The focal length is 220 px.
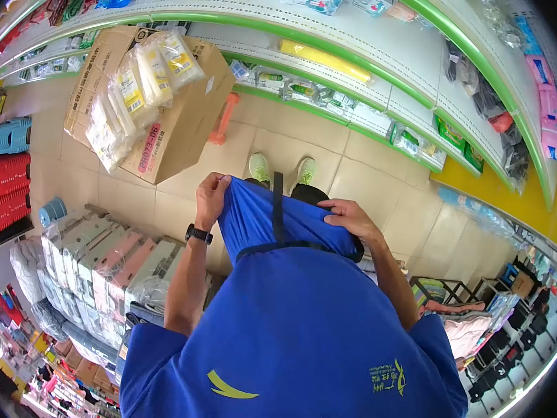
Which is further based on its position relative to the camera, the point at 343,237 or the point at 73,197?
the point at 73,197

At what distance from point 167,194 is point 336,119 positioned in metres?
1.281

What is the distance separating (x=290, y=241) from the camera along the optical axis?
0.427 meters

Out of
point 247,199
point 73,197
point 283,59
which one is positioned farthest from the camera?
point 73,197

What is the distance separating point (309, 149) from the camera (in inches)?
55.36

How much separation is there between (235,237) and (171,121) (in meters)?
0.343

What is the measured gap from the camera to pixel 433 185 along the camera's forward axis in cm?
167.7

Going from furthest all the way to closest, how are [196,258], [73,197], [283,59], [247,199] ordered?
[73,197]
[283,59]
[247,199]
[196,258]

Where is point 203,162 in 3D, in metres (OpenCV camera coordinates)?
(-0.519, -0.324, 1.403)

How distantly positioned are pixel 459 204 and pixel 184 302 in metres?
2.061

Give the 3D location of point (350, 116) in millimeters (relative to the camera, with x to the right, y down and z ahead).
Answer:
(450, -566, 1182)

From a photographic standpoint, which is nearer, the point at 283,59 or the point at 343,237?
the point at 343,237

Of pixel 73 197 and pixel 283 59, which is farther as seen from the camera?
pixel 73 197

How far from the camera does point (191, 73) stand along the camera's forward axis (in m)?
0.413

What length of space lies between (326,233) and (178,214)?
1.258 meters

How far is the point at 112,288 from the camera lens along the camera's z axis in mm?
953

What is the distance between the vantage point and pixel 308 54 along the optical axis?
0.724 m

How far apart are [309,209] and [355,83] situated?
63.3 centimetres

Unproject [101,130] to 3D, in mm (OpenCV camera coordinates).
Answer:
(-470, -209, 397)

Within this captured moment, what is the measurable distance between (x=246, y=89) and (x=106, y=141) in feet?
3.010

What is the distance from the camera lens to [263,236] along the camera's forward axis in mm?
457

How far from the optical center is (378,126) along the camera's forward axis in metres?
1.217

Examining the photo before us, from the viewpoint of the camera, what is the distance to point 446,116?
516 mm
